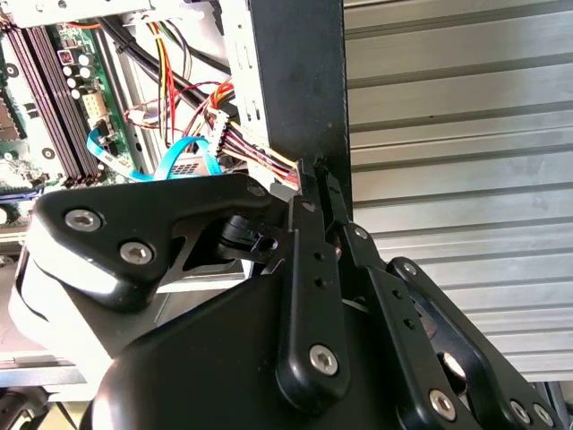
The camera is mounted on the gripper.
So how far away from us is the point at 536,330 in this picture? Measure in centimetres. Reply in plain English.
=> 43.9 cm, roughly.
Which of the two, the point at 130,50 or the point at 370,180, is further from the camera? Reply in plain English.
=> Looks like the point at 370,180.
depth check: the point at 178,91 vs the point at 124,368, which is farther
Reply in plain English.
=> It would be the point at 178,91.
Distance from camera to the point at 60,215: does it exceed 17 cm? Reply YES or NO.
=> NO.
Tell me how far into the scene the point at 102,257 sits, measured from the camera. Measure in centimetres. Reply in plain English.
=> I'd estimate 7.0 cm.
